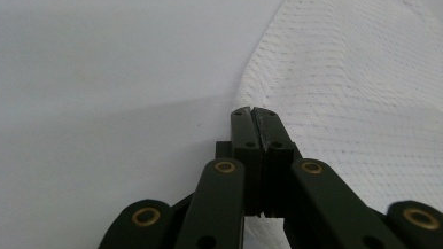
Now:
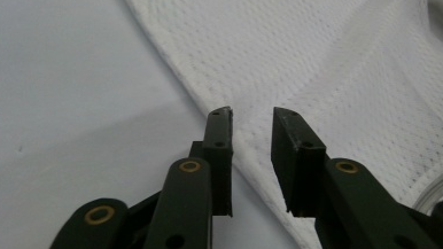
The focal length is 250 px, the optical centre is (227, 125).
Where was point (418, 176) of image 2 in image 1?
out of view
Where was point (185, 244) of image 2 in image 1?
on the gripper
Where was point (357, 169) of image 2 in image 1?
on the gripper
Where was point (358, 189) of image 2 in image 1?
on the gripper
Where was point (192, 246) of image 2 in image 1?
on the gripper
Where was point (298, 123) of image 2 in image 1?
on the gripper
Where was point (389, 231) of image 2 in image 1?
on the gripper
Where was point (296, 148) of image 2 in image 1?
on the gripper
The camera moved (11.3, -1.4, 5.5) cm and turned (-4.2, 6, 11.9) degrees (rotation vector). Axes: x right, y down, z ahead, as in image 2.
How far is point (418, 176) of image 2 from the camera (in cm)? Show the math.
Match in image 1: out of view, so can't triangulate
Depth ≈ 18.2 cm
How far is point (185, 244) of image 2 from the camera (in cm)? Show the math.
Match in image 1: it moves with the camera, so can't triangulate
Depth ≈ 4.8 cm
